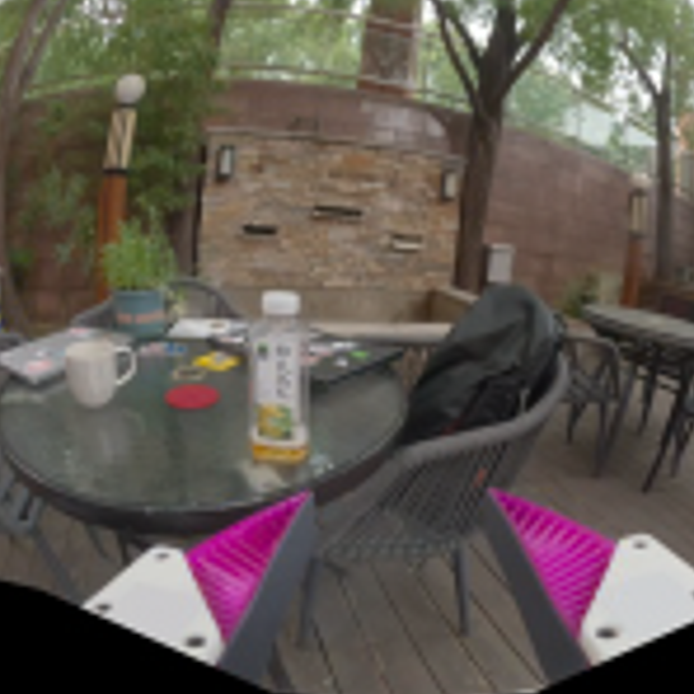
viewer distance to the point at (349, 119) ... 348.6 cm
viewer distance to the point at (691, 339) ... 119.3 cm
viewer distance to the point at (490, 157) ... 372.0 cm
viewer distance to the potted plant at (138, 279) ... 85.7 cm
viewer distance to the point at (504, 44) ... 310.6 cm
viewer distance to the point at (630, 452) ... 178.5 cm
